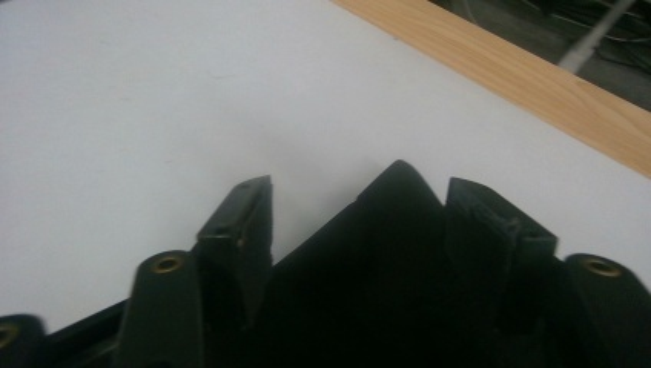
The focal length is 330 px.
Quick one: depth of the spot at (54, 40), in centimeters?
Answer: Around 19.6 cm.
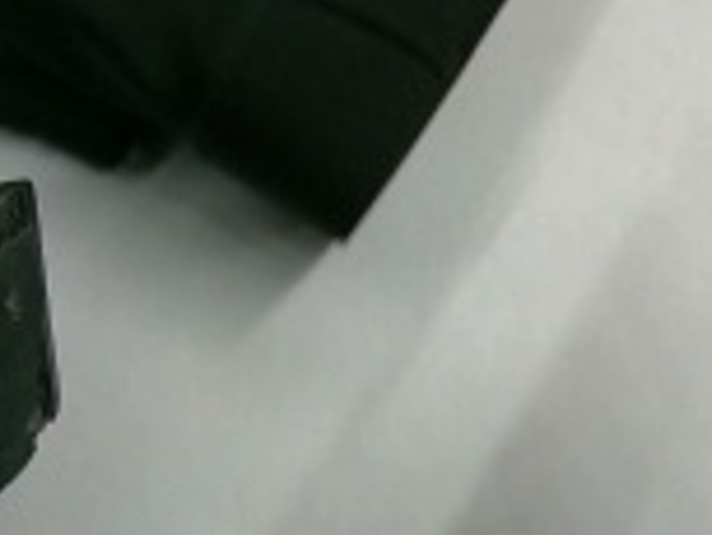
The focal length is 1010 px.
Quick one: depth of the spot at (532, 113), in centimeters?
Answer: Around 18.0 cm.
